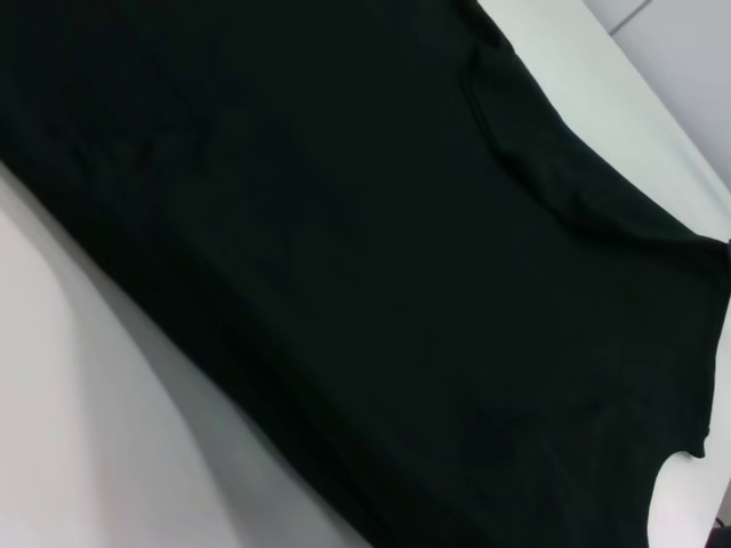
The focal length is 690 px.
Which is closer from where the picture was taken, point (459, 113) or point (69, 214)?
point (69, 214)

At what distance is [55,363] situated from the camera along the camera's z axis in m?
0.223

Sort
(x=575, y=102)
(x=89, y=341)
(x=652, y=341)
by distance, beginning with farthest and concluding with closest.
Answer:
(x=575, y=102), (x=652, y=341), (x=89, y=341)

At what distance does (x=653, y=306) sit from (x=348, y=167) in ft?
0.903

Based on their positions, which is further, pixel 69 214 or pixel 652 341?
pixel 652 341

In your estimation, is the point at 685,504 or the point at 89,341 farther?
the point at 685,504

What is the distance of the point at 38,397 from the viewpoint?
21.4 cm

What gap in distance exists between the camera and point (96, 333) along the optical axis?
0.236 meters

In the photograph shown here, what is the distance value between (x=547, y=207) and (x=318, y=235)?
0.727 ft

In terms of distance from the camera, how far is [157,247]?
0.262 metres

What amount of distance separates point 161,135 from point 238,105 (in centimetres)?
5.4

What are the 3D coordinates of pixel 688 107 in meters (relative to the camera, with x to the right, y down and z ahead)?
(0.406, -0.209, 0.865)

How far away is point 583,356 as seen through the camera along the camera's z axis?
0.417m

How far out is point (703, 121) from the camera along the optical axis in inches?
33.85

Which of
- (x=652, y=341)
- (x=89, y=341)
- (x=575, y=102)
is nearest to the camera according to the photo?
(x=89, y=341)

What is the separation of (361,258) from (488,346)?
0.084 metres

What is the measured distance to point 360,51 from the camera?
44.6cm

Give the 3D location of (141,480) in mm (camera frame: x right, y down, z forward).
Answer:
(-68, 64, 219)

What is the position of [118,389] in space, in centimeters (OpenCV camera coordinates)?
(-7.9, 3.7, 23.1)

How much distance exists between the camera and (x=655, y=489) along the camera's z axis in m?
0.396

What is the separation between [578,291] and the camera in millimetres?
458

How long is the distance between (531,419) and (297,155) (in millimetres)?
178

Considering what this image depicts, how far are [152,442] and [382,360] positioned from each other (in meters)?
0.112
